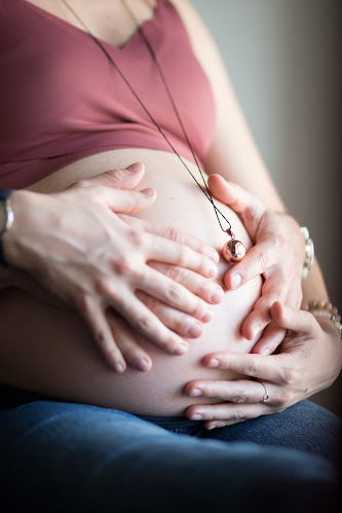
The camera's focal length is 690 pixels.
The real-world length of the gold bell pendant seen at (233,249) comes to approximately 2.8 centimetres.
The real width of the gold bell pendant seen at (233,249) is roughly 1.8 centimetres.
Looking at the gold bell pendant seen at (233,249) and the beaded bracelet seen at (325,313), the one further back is the beaded bracelet.
